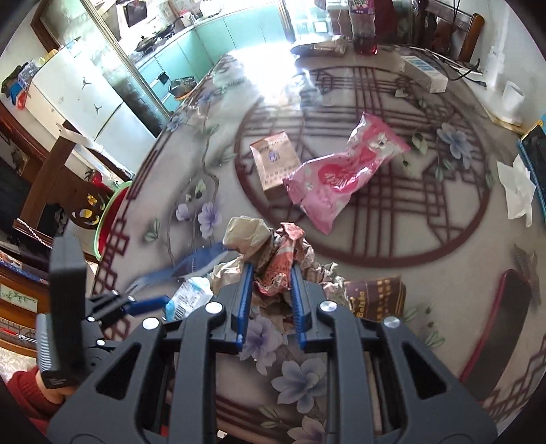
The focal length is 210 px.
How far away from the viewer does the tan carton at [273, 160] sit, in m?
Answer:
0.262 metres
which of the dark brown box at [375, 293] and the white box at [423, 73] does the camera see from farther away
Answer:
the white box
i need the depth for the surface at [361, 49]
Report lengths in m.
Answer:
0.371 metres
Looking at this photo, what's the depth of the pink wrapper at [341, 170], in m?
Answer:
0.233 metres
